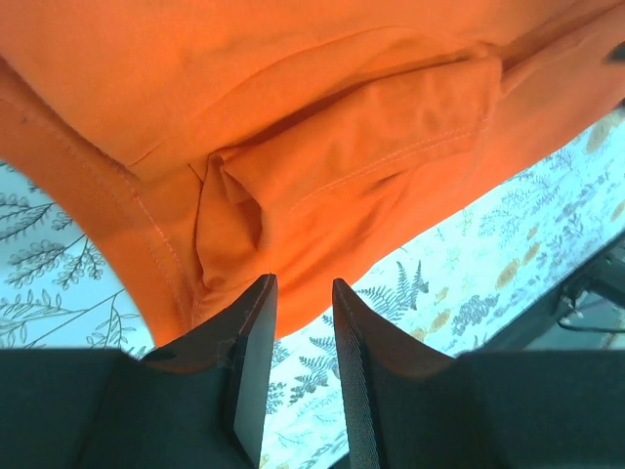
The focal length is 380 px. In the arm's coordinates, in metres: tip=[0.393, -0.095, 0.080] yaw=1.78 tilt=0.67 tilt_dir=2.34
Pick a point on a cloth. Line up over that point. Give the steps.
Cloth: at (225, 142)
Where the gripper would land: (246, 231)
Error right in the picture ≈ -0.006 m
Error up in the picture ≈ 0.044 m
Picture right, in the arm's axes = (cos(yaw), sin(yaw)) = (cos(1.78), sin(1.78)) = (-0.208, 0.978)
Picture up, in the arm's axes = (-sin(yaw), cos(yaw)) = (-0.978, -0.208)
Move = error right × picture right + error up × picture up = -0.006 × (-0.208, 0.978) + 0.044 × (-0.978, -0.208) = (-0.042, -0.015) m
Target = tip + move = (0.393, -0.095) + (-0.042, -0.015) = (0.351, -0.110) m
Length of the move = √((-0.042)² + (-0.015)²) = 0.045 m
Lined up before moving (within 0.02 m)? 0.045 ≥ 0.02, so no
